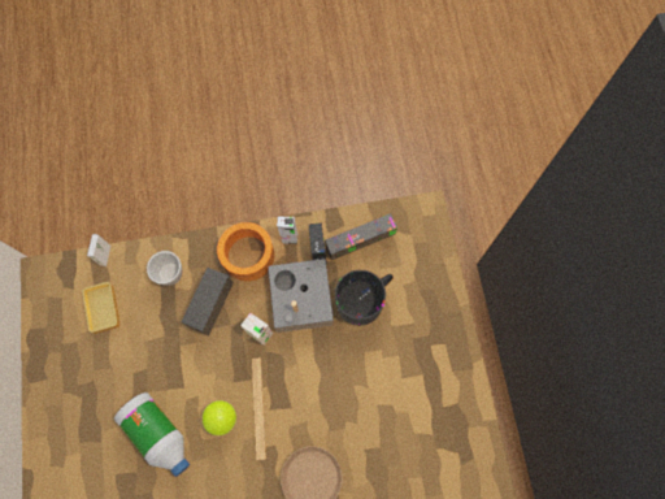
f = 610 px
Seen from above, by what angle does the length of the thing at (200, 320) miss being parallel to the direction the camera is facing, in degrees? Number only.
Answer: 25
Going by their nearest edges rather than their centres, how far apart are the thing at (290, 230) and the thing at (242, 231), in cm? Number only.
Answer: 1.9
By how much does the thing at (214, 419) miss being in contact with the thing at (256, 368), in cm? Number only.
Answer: 3.2
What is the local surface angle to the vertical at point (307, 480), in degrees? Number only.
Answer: 90
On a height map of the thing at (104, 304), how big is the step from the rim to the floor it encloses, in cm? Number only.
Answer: 1.4
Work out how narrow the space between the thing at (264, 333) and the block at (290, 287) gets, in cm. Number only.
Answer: 0.9
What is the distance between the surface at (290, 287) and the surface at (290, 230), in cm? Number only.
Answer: 10.9
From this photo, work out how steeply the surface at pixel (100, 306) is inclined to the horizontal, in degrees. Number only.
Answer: 0
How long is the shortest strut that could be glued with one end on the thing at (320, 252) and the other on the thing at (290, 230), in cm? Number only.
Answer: 2.4
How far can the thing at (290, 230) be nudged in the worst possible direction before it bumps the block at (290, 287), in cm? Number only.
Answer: 5.1
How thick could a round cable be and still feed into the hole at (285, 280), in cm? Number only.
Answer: 3.9
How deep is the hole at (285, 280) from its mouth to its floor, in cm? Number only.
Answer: 3.6
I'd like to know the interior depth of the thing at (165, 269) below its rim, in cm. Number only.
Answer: 4.4
